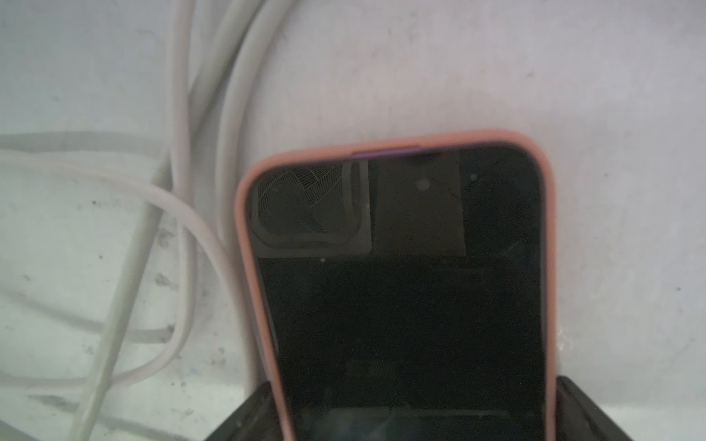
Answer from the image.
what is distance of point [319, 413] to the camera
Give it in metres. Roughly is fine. 0.09 metres
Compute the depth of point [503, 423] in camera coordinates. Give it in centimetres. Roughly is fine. 8 centimetres
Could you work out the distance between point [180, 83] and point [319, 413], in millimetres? 86 millimetres
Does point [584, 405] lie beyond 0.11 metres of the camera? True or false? false
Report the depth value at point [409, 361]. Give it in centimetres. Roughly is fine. 8 centimetres
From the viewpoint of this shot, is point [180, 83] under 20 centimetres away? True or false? true
